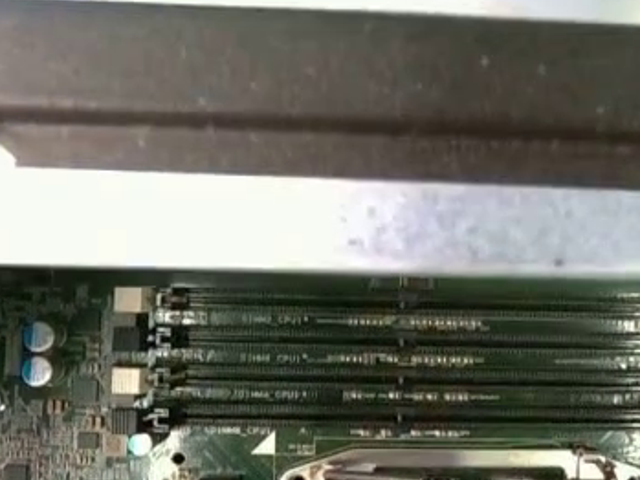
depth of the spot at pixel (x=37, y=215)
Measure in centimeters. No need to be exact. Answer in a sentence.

The range from the camera to the spot at pixel (x=37, y=215) is 6 cm.

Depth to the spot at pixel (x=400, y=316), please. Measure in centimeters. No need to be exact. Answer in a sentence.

The spot at pixel (x=400, y=316) appears at a camera distance of 20 cm.

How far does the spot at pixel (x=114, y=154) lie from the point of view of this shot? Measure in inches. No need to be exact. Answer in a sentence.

The spot at pixel (x=114, y=154) has a depth from the camera of 2 in.

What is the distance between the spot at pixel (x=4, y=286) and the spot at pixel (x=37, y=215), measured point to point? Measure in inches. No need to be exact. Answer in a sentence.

The segment joining the spot at pixel (x=4, y=286) and the spot at pixel (x=37, y=215) has a length of 7 in.

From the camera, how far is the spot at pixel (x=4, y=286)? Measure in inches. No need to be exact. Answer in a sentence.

From the viewpoint of this photo, the spot at pixel (x=4, y=286) is 8 in away.

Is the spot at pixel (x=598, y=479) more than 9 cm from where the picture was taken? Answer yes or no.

Yes.

